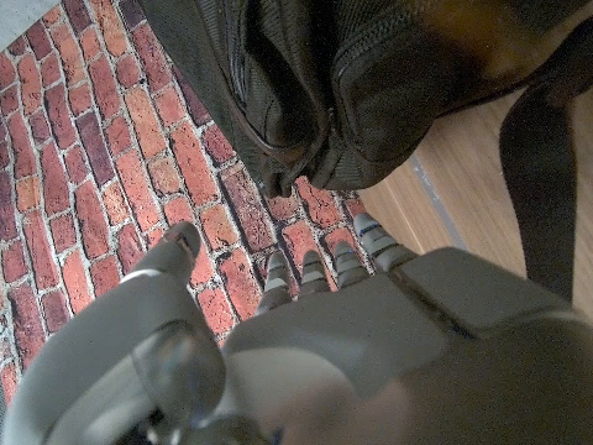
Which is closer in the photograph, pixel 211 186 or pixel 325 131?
pixel 325 131

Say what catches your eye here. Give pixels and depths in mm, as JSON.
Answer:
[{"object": "backpack", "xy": [377, 74], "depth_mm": 119}]

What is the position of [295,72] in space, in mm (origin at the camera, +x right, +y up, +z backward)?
(-1, 60, -122)

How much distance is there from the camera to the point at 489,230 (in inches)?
9.40

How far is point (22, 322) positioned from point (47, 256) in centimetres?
13.9

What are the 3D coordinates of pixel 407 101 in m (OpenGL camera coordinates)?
(0.050, 0.051, -0.133)

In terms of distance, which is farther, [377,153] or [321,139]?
[321,139]

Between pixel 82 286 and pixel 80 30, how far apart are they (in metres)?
0.635

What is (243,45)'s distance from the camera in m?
0.117

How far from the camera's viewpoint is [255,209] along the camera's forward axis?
0.565 m

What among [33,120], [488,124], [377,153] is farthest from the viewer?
[33,120]

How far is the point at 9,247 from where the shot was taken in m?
0.588

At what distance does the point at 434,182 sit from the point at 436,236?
0.242ft

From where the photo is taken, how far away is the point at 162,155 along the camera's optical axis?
1.968 feet

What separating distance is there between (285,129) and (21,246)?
773 mm

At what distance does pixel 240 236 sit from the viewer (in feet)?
1.813

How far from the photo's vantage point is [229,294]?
1.747 ft

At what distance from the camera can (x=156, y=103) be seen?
0.629 m
